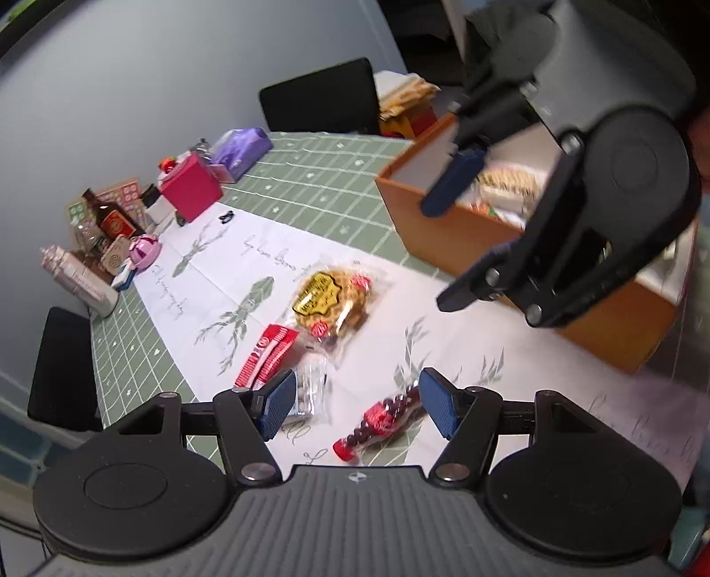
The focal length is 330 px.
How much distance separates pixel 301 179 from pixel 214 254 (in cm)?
22.3

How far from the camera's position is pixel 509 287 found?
11.5cm

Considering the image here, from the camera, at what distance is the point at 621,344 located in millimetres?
195

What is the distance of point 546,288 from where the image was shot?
0.324 ft

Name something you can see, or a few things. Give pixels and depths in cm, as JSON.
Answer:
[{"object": "red flat packet", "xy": [266, 349], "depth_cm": 35.9}, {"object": "pink box", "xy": [191, 187], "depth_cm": 68.5}, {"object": "orange cardboard box", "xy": [466, 235], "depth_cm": 27.0}, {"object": "yellow label", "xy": [331, 302], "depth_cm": 36.2}, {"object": "purple pouch", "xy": [242, 149], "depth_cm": 73.1}, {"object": "small cola-bottle-shaped candy pack", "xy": [382, 420], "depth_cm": 26.2}]

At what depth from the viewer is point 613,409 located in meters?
0.204

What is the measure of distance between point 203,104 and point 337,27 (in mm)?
653

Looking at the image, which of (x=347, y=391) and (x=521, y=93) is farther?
(x=347, y=391)

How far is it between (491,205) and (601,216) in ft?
1.013

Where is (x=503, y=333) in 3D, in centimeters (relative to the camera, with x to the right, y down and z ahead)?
(14.0, 3.6, 29.0)

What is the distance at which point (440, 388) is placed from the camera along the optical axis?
0.378ft

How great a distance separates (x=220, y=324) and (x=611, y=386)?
0.492 m

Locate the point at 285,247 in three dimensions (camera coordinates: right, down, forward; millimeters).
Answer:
(-108, -76, 503)

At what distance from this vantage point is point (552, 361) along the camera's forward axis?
0.254 metres

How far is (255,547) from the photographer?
0.036 meters

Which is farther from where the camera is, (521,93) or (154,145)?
(154,145)

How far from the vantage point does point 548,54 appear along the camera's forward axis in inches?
3.70

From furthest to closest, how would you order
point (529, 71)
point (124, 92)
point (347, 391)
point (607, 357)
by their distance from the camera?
1. point (124, 92)
2. point (347, 391)
3. point (607, 357)
4. point (529, 71)
